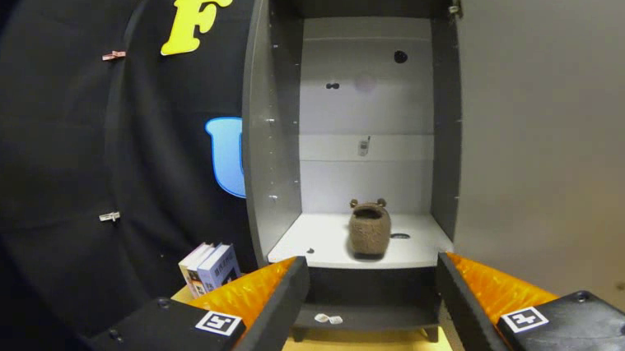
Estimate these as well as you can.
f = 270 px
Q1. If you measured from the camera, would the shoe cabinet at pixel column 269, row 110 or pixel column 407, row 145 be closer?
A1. the shoe cabinet at pixel column 269, row 110

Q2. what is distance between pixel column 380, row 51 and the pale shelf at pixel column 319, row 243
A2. 55 cm

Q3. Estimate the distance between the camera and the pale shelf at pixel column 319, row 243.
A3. 51 cm

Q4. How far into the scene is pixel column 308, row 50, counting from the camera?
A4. 65 cm

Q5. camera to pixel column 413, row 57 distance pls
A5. 60 cm

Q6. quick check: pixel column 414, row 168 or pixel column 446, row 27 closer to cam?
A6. pixel column 446, row 27

